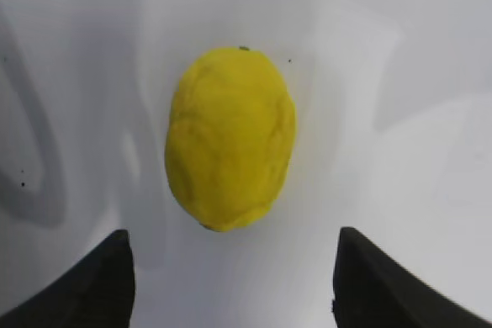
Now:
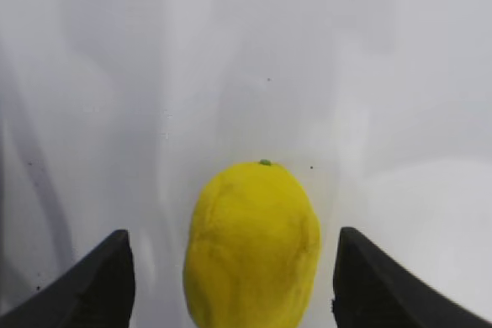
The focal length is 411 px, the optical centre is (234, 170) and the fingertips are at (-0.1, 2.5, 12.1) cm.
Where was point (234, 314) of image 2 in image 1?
[213, 187]
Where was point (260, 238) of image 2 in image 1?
[238, 116]
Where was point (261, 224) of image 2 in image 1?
[240, 103]
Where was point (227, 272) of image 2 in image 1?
[207, 147]
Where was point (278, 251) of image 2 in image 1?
[256, 128]
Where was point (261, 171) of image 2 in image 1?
[240, 56]
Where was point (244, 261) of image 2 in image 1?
[223, 137]
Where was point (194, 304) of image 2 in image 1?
[176, 181]
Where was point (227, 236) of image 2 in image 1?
[207, 114]
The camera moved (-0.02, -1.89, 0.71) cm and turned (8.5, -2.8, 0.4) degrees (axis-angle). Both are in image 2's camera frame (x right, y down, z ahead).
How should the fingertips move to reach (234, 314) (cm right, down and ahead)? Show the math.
In image 1: (213, 187)
Lens distortion: small
Without the rotation = (213, 187) rotated by (-8.5, 2.8, -0.4) degrees = (233, 249)
Parallax in y = 249 - 314 = -65 px
Pixels from centre = 249 - 170 = 79 px
Depth = (focal length * move down - pixels from centre * move ahead) / parallax = (411 * (-1.89) - 79 * 0.71) / (-65) = (-776.79 - 56.09) / (-65) = -832.88 / (-65) = 12.8 cm
Right of the camera = (x - centre x) * depth / focal length = (234 - 234) * 12.8 / 411 = 0.0 cm
Down from the camera = (y - centre y) * depth / focal length = (314 - 170) * 12.8 / 411 = 4.5 cm
Offset = (right, down, depth) - fingertips = (0.0, 4.5, 12.8) - (-0.1, 2.5, 12.1) = (0.1, 2.0, 0.7) cm
Between the fingers? no
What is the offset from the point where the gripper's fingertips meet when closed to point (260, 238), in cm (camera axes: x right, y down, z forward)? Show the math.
In image 1: (238, 116)
Lens distortion: small
Without the rotation = (238, 116) rotated by (-8.5, 2.8, -0.4) degrees = (258, 177)
Parallax in y = 177 - 238 = -61 px
Pixels from centre = 177 - 170 = 7 px
Depth = (focal length * move down - pixels from centre * move ahead) / parallax = (411 * (-1.89) - 7 * 0.71) / (-61) = (-776.79 - 4.97) / (-61) = -781.76 / (-61) = 12.8 cm
Right of the camera = (x - centre x) * depth / focal length = (260 - 234) * 12.8 / 411 = 0.8 cm
Down from the camera = (y - centre y) * depth / focal length = (238 - 170) * 12.8 / 411 = 2.1 cm
Offset = (right, down, depth) - fingertips = (0.8, 2.1, 12.8) - (-0.1, 2.5, 12.1) = (0.9, -0.4, 0.7) cm
Between the fingers? maybe
